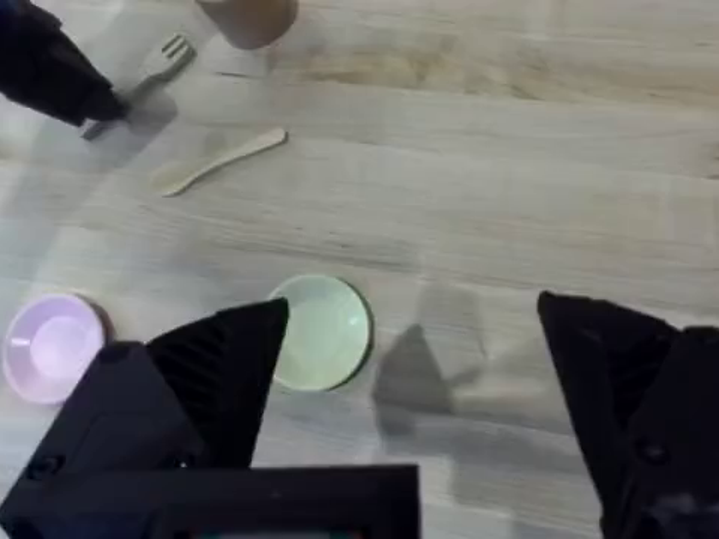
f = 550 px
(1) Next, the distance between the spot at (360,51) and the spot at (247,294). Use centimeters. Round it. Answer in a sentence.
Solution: A straight line from the spot at (360,51) to the spot at (247,294) would be 20 centimeters long.
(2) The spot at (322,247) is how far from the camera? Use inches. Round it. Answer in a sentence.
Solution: In this image, the depth of the spot at (322,247) is roughly 16 inches.
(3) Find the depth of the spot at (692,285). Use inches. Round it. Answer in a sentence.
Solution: The z-distance from the camera to the spot at (692,285) is 13 inches.
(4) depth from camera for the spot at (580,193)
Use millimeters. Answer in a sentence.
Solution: The spot at (580,193) appears at a camera distance of 361 millimeters.
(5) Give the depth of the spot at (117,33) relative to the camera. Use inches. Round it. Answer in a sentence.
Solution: The spot at (117,33) appears at a camera distance of 18 inches.
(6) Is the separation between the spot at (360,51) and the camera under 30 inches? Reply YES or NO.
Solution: YES
